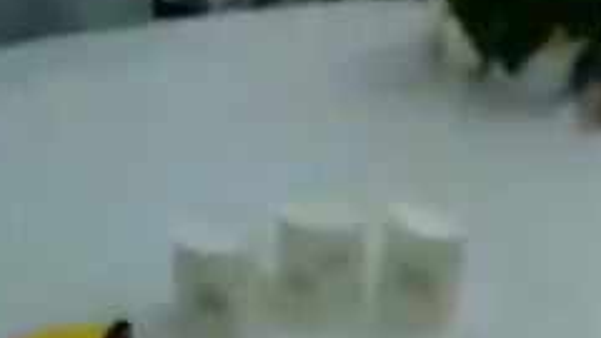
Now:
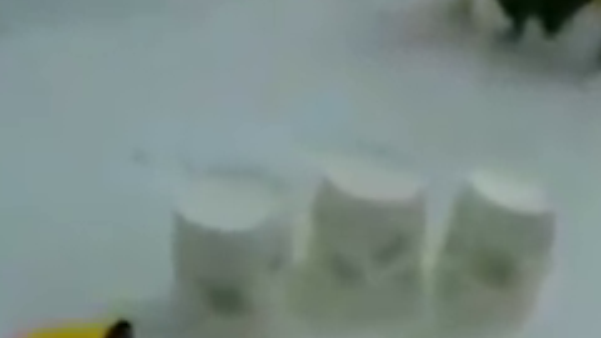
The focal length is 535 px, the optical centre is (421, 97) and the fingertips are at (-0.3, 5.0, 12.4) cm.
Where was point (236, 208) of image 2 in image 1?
[233, 239]
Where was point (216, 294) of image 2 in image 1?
[218, 314]
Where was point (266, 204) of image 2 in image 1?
[261, 238]
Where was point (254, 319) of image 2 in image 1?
[249, 335]
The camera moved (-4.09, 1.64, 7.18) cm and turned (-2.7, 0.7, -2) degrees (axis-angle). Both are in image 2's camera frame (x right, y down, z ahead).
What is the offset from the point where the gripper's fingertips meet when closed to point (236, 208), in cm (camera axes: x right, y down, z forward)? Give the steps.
In image 1: (233, 239)
Lens distortion: too large to triangulate
Depth ≈ 21.5 cm
Right of the camera ≈ -7.9 cm
Down from the camera ≈ 4.7 cm
Offset = (right, down, depth) − fingertips = (-7.9, 4.7, 21.5) − (-0.3, 5.0, 12.4) = (-7.6, -0.3, 9.1) cm
Is that point where the fingertips would close? no
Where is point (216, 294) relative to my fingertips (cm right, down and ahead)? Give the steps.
In image 1: (218, 314)
Lens distortion: too large to triangulate
Depth ≈ 20.9 cm
Right of the camera ≈ -8.9 cm
Down from the camera ≈ 8.5 cm
Offset = (right, down, depth) − fingertips = (-8.9, 8.5, 20.9) − (-0.3, 5.0, 12.4) = (-8.6, 3.5, 8.5) cm
Is that point where the fingertips would close? no
